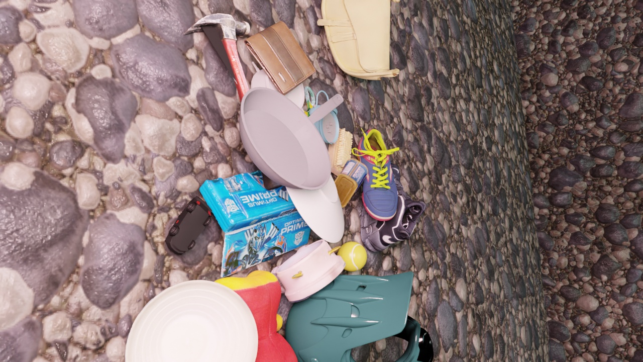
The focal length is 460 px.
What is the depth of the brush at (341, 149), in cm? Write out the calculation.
Edge pixels: (352, 135), (331, 168)
True span across the line of sight: about 9.0 cm
Span in pixels = sqrt((352 - 331)^2 + (168 - 135)^2) = 39 px
Distance = focal length * true span / span in pixels = 460 * 9.0 / 39 = 106.2 cm
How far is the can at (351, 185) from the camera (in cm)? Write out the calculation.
Edge pixels: (365, 165), (340, 204)
True span across the line of sight: about 10.1 cm
Span in pixels = sqrt((365 - 340)^2 + (204 - 165)^2) = 46 px
Distance = focal length * true span / span in pixels = 460 * 10.1 / 46 = 101.0 cm
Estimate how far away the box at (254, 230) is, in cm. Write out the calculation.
Edge pixels: (245, 173), (266, 260)
True span across the line of sight: about 16.3 cm
Span in pixels = sqrt((266 - 245)^2 + (260 - 173)^2) = 89 px
Distance = focal length * true span / span in pixels = 460 * 16.3 / 89 = 84.2 cm
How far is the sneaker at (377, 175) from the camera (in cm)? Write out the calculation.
Edge pixels: (376, 129), (373, 218)
True span across the line of sight: about 20.7 cm
Span in pixels = sqrt((376 - 373)^2 + (218 - 129)^2) = 89 px
Distance = focal length * true span / span in pixels = 460 * 20.7 / 89 = 107.0 cm
